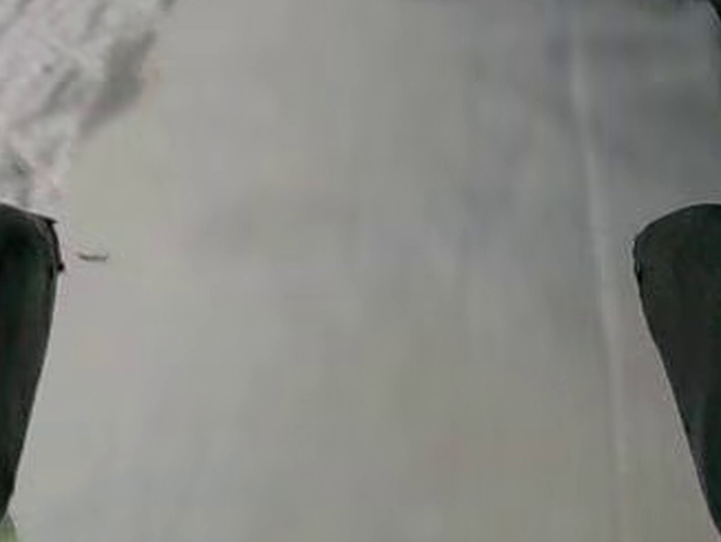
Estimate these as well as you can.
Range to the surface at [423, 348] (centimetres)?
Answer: 22.8 cm
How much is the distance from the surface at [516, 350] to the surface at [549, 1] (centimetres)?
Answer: 18.6 cm
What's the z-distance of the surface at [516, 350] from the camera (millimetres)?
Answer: 224 mm
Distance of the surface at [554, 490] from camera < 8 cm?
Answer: No
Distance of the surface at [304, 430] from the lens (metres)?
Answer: 0.222 m
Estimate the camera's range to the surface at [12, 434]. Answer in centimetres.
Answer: 9.0 cm
